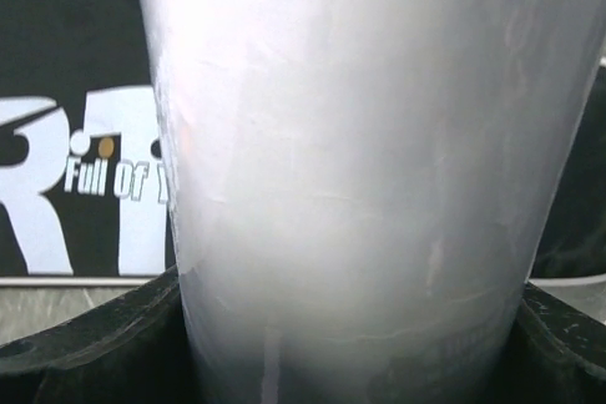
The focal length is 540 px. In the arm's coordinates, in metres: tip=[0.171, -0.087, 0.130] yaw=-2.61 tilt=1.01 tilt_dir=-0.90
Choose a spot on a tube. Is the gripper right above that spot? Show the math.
Tube: pixel (379, 19)
Where the gripper would land: (413, 251)
Gap right in the image ≈ 0.027 m (measured in the arm's xy plane; from this camera angle, the point appears left of the landing spot)
Gap up in the image ≈ 0.025 m
Image right, in the arm's axes = (cos(yaw), sin(yaw)) = (cos(-2.61), sin(-2.61)) = (-0.862, -0.507)
Image up, in the arm's axes = (-sin(yaw), cos(yaw)) = (0.507, -0.862)
Move = gap right × image right + gap up × image up = 0.027 × (-0.862, -0.507) + 0.025 × (0.507, -0.862) = (-0.011, -0.035) m
Goal = tip + move = (0.171, -0.087) + (-0.011, -0.035) = (0.160, -0.122) m
Length of the move = √((-0.011)² + (-0.035)²) = 0.037 m
Lined up (within 0.02 m)? 0.037 ≥ 0.02, so no
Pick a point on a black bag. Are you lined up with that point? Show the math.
Black bag: pixel (5, 175)
Where the gripper would land: (413, 251)
Gap right in the image ≈ -0.237 m
Gap up in the image ≈ 0.041 m
Image right, in the arm's axes = (cos(yaw), sin(yaw)) = (cos(-2.61), sin(-2.61)) = (-0.862, -0.507)
Image up, in the arm's axes = (-sin(yaw), cos(yaw)) = (0.507, -0.862)
Move = gap right × image right + gap up × image up = -0.237 × (-0.862, -0.507) + 0.041 × (0.507, -0.862) = (0.225, 0.085) m
Goal = tip + move = (0.171, -0.087) + (0.225, 0.085) = (0.396, -0.002) m
Length of the move = √(0.225² + 0.085²) = 0.241 m
Lined up (within 0.02 m)? 0.241 ≥ 0.02, so no
